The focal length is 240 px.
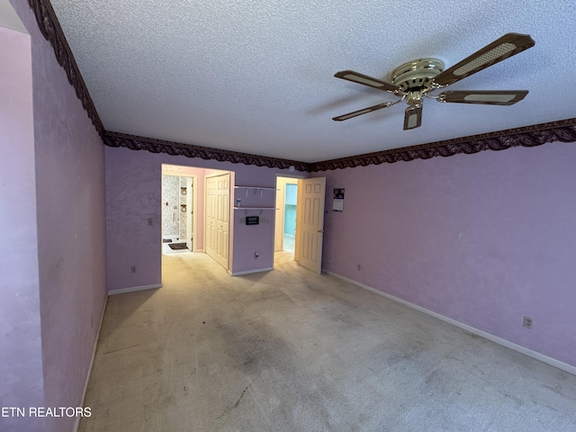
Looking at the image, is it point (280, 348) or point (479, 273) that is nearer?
point (280, 348)

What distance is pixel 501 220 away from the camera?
106 inches

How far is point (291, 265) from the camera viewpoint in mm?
5520

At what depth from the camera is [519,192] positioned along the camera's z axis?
2564mm

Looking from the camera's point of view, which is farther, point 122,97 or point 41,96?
point 122,97

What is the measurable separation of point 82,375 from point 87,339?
1.02 ft

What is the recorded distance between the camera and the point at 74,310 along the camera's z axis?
1541 millimetres

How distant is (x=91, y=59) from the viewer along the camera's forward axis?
1505 millimetres

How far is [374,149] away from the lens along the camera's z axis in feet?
12.6

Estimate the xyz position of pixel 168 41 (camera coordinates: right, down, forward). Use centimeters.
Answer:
(-65, -95, 131)

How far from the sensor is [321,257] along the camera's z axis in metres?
5.02

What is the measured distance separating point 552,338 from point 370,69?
3111 mm

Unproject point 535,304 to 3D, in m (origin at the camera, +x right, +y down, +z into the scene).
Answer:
(2.54, 0.91, 2.48)

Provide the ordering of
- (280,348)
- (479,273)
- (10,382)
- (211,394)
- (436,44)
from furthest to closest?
(479,273) → (280,348) → (211,394) → (436,44) → (10,382)

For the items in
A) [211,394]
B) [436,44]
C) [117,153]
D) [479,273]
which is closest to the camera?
[436,44]

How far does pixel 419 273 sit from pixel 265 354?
2420 millimetres

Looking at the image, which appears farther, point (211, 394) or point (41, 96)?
point (211, 394)

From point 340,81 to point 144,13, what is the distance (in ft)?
3.80

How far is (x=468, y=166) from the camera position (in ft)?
9.70

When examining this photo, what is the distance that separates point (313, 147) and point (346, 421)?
3.22m

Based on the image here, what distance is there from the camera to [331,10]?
3.48ft

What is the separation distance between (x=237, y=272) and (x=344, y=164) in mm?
2904

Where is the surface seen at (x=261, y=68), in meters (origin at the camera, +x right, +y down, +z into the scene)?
(-0.17, -0.94, 1.54)
